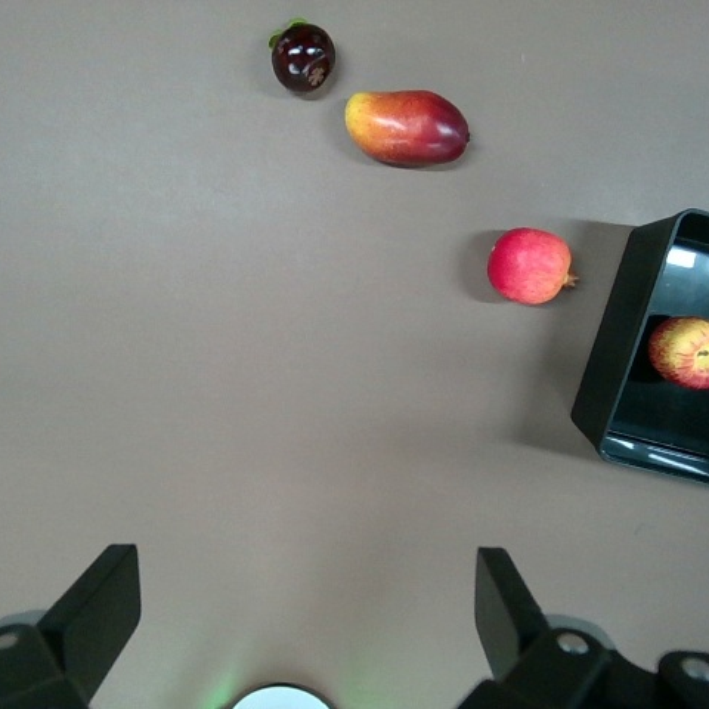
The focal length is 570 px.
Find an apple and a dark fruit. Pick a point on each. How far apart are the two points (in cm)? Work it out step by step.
Apple: at (694, 353), depth ≈ 55.6 cm
Dark fruit: at (303, 50), depth ≈ 52.9 cm
Offset in the image plane ≈ 47.4 cm
Depth offset = 55.6 − 52.9 = 2.7 cm
Total distance = √(offset in the image plane² + depth offset²) = √(47.4² + 2.7²) = 47.5 cm
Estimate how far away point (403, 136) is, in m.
0.538
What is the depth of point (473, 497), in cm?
65.9
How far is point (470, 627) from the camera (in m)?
0.688
